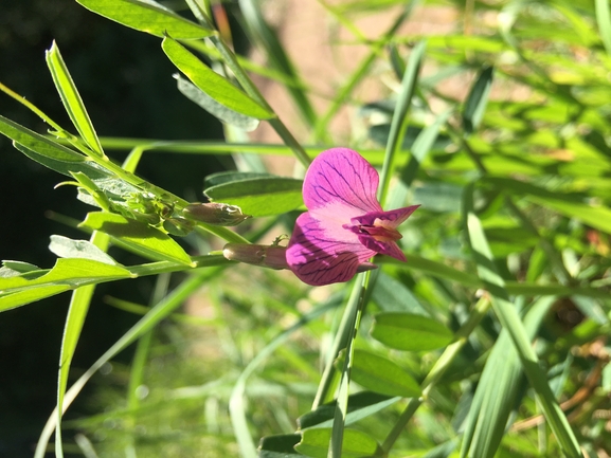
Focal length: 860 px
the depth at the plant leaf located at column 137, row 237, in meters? 0.129 meters from the camera.
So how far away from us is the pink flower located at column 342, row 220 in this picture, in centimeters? Looks like 13.7 centimeters.
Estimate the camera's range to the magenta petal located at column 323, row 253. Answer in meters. Its depth is about 0.134 meters.
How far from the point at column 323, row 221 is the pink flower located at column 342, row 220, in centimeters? It's about 0.4 centimeters.
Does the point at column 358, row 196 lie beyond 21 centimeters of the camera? No.
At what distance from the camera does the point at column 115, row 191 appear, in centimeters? It's about 13.3 centimeters away.
